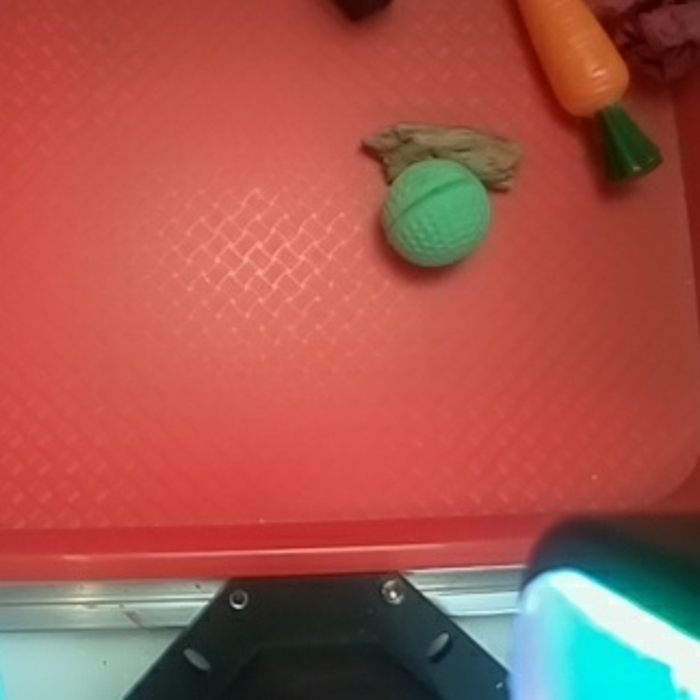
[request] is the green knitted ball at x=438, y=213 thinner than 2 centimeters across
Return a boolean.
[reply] false
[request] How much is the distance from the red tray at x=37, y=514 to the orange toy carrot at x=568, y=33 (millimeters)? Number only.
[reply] 297
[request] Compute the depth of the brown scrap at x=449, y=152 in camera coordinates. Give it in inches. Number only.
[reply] 11.3
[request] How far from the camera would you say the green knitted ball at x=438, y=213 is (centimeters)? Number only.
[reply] 26.4
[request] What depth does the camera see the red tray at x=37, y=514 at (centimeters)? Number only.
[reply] 28.8
